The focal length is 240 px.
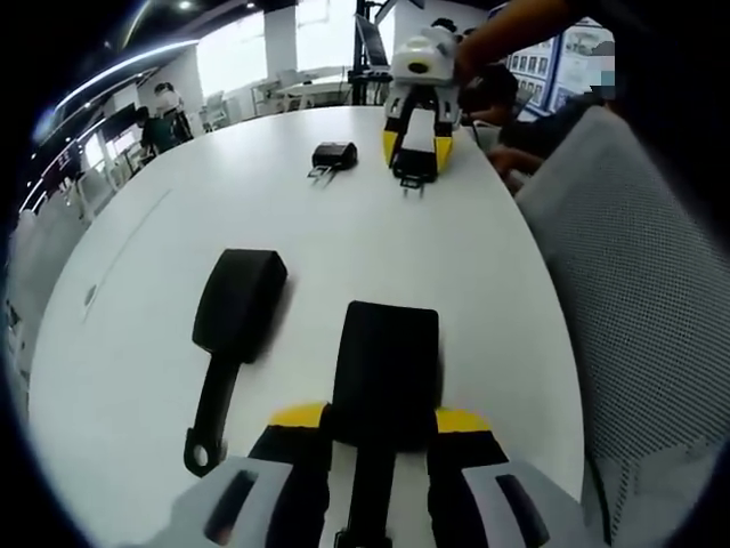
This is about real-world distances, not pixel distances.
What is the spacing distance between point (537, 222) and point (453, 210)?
0.390 feet

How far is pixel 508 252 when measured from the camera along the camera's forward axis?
18.5 cm

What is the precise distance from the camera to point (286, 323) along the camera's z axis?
0.484 ft

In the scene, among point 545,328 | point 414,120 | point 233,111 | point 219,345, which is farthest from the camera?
point 233,111

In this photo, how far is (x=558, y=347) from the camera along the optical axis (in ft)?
0.442

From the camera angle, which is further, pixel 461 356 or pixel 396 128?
pixel 396 128

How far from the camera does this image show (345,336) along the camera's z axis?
0.360 feet

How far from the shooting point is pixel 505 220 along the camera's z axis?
210mm

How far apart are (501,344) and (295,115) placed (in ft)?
2.107

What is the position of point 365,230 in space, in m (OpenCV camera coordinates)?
(-0.009, -0.051, 0.196)

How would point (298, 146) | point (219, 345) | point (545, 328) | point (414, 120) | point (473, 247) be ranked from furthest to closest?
point (414, 120) > point (298, 146) > point (473, 247) > point (545, 328) > point (219, 345)

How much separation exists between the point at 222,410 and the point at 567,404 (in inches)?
8.71

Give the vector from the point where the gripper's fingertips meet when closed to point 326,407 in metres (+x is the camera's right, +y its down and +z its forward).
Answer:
(-0.025, -0.008, -0.019)

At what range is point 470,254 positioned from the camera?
0.182 meters

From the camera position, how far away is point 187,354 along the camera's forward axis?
0.429ft

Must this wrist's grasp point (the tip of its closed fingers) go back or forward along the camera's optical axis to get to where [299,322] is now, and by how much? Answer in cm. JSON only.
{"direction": "forward", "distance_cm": 3.3}

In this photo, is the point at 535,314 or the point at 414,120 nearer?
the point at 535,314

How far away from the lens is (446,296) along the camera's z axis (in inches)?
6.30

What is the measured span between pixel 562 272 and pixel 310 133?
0.442 meters

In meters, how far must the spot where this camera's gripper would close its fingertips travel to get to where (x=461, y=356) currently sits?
0.055

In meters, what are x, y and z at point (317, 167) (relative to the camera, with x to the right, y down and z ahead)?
(-0.072, -0.153, 0.265)

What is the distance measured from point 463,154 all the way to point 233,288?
1.124ft

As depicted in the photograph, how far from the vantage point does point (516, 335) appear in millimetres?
142

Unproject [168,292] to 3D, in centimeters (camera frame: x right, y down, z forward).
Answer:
(-19.1, 0.1, 16.1)

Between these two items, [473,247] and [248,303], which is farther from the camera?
[473,247]

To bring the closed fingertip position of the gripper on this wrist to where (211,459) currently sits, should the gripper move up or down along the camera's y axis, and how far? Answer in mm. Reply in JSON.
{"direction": "down", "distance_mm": 40}

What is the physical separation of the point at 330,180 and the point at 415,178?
0.312ft
